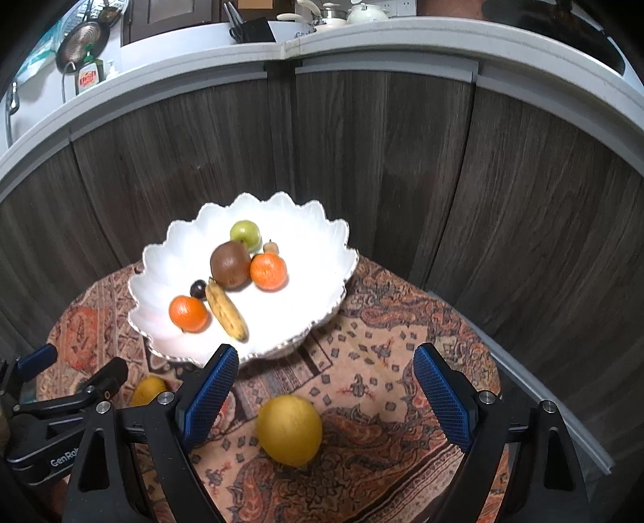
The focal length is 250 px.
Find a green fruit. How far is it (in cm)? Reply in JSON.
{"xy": [244, 231], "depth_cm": 34.2}
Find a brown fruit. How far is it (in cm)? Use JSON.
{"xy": [231, 258], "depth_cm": 29.1}
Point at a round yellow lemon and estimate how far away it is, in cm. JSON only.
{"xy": [289, 423], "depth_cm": 16.0}
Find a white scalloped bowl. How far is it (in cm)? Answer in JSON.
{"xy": [320, 262], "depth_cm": 32.1}
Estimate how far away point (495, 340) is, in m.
0.299
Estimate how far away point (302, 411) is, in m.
0.170
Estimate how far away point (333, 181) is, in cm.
44.3
